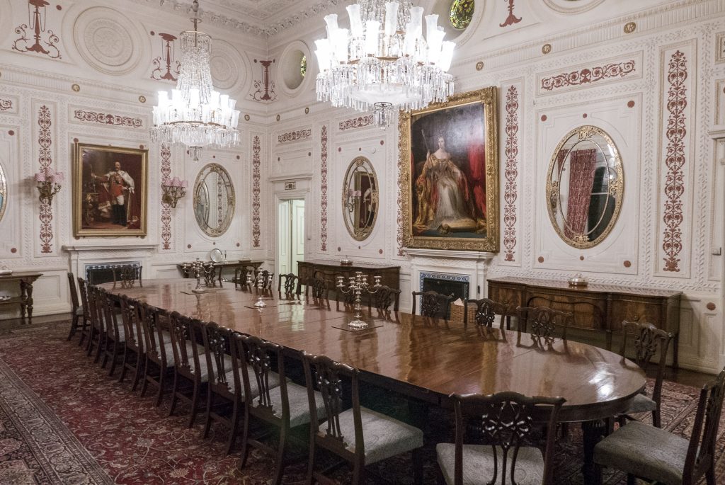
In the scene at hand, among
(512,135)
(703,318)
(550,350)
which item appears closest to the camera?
(550,350)

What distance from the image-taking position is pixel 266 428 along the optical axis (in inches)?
156

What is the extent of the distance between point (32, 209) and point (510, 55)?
312 inches

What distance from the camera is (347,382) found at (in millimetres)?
3994

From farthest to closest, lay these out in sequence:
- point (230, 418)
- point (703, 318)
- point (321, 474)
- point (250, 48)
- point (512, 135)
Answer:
1. point (250, 48)
2. point (512, 135)
3. point (703, 318)
4. point (230, 418)
5. point (321, 474)

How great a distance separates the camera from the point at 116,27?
30.7ft

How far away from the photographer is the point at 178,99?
673 centimetres

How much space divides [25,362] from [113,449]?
119 inches

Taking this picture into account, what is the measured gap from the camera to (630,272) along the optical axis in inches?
240

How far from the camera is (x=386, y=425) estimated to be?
2.93 metres

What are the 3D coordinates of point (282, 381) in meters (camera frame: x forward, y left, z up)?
(3.07, 0.47, -0.83)

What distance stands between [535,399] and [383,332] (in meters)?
2.05

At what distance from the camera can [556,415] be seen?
7.09 feet

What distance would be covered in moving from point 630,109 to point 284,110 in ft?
22.9

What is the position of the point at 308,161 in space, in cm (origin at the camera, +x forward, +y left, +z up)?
(1047, 110, 165)

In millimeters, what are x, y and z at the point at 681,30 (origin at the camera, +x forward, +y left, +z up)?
(5734, -3546, 2361)

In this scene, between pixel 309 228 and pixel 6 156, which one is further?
pixel 309 228

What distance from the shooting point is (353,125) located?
9.46 metres

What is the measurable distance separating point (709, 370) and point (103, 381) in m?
6.39

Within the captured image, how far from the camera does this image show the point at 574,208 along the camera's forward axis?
6.57 m

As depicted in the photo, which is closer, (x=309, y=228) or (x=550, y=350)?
(x=550, y=350)

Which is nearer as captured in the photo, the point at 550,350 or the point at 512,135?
the point at 550,350

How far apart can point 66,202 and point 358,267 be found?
518cm
